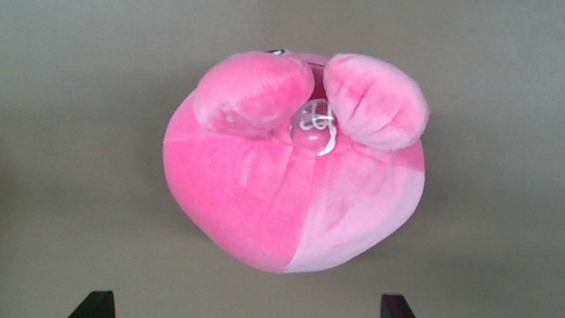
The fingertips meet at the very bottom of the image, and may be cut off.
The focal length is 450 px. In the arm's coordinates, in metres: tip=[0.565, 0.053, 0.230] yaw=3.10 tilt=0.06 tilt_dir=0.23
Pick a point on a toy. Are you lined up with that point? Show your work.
Toy: pixel (294, 157)
Going straight down, the gripper lands at: (270, 225)
Error right in the image ≈ 0.014 m
Error up in the image ≈ 0.041 m
Image right, in the arm's axes = (cos(yaw), sin(yaw)) = (cos(3.10), sin(3.10)) = (-0.999, 0.042)
Image up, in the arm's axes = (-sin(yaw), cos(yaw)) = (-0.042, -0.999)
Move = error right × image right + error up × image up = 0.014 × (-0.999, 0.042) + 0.041 × (-0.042, -0.999) = (-0.016, -0.040) m
Goal = tip + move = (0.565, 0.053) + (-0.016, -0.040) = (0.549, 0.013) m
Distance to move = √((-0.016)² + (-0.040)²) = 0.043 m
Lined up (within 0.02 m)? 0.043 ≥ 0.02, so no
